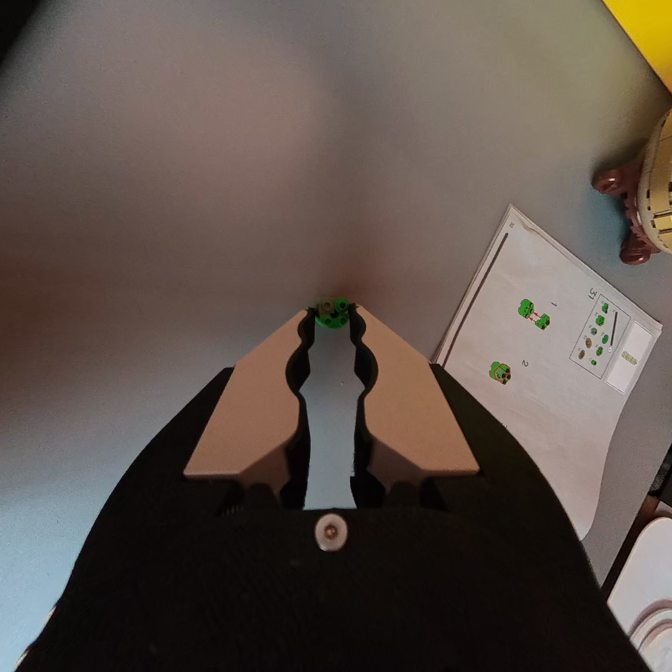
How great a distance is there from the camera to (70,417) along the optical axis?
13.5 cm

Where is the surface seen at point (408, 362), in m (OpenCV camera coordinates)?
(0.025, 0.009, 0.097)

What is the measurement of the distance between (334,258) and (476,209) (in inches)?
3.96

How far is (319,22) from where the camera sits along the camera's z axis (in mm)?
147

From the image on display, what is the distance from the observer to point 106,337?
13.6 centimetres

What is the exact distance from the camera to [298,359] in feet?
0.334

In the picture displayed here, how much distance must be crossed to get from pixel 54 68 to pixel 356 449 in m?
0.234

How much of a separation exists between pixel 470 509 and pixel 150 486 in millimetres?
67

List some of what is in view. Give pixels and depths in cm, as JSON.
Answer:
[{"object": "round green brick", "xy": [327, 318], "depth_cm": 14.3}, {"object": "tan-and-brown model", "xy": [651, 203], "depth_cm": 16.8}]

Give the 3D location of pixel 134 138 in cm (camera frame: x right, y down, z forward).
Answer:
(-9.4, -9.3, 13.2)

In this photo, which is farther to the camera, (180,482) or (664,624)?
(664,624)

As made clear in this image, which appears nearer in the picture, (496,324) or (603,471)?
(496,324)

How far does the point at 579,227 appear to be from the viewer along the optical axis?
0.202m

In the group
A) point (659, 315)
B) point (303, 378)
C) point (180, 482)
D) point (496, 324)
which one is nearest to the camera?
point (180, 482)

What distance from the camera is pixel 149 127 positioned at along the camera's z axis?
5.24 inches

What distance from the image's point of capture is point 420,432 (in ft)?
0.239

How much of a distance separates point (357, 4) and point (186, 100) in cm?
10.7

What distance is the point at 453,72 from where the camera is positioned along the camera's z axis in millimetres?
168
